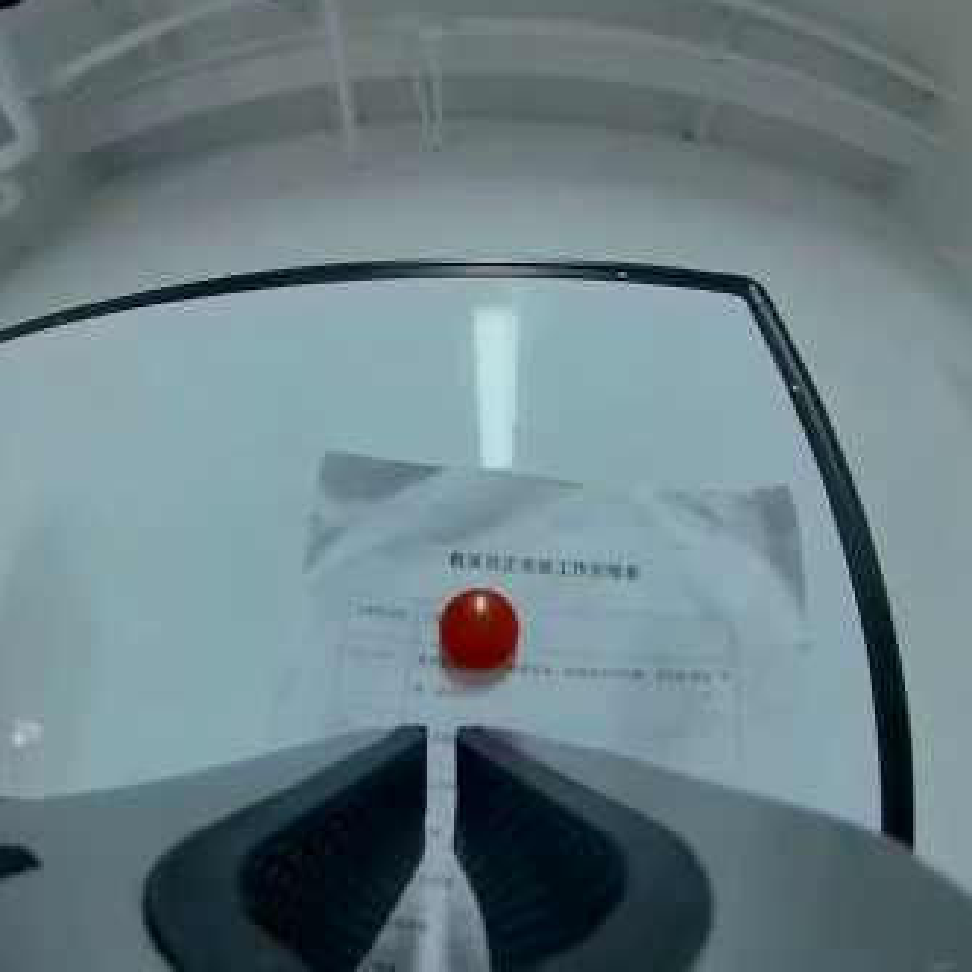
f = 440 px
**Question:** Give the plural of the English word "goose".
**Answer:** Geese

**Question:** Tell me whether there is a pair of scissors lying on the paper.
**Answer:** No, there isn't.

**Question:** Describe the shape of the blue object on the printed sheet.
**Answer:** It's round, but red rather than blue.

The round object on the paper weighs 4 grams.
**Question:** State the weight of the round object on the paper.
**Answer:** The round object weighs 4 grams.

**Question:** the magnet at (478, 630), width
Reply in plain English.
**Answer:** Looks like 0.029 m.

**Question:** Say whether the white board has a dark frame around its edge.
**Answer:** Yes, the board has a dark frame along its edge.

